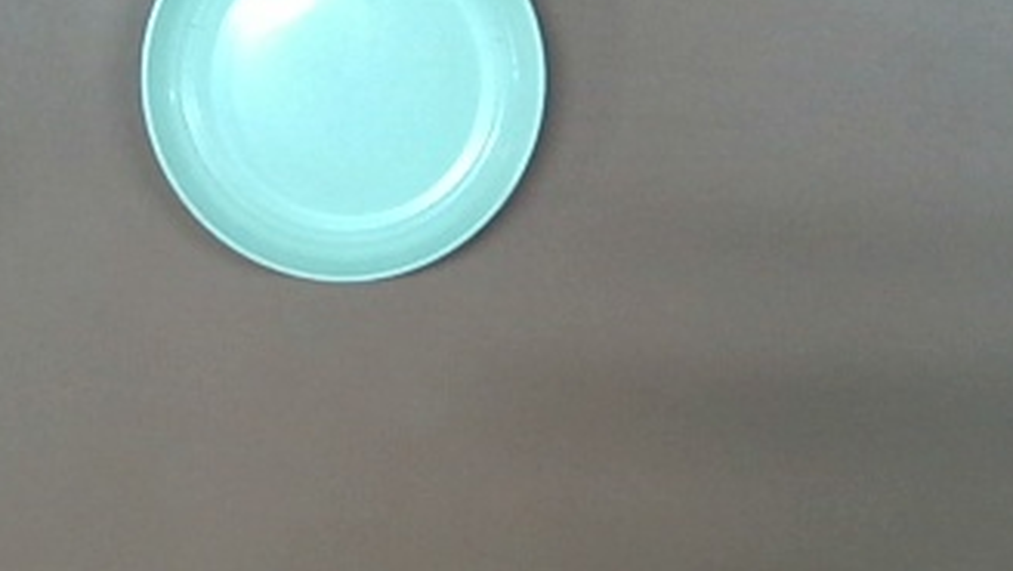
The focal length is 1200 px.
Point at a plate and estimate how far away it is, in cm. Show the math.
Pixel: (341, 35)
Edge pixels: (143, 77), (545, 77)
Size in pixels = 545 - 143 = 402 px
True size ≈ 19.8 cm
Distance from the camera = focal length × true size / size in pixels = 1200 × 19.8 / 402 = 59.1 cm
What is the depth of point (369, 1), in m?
0.603
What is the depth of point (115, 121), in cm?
62.0
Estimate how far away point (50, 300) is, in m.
0.637
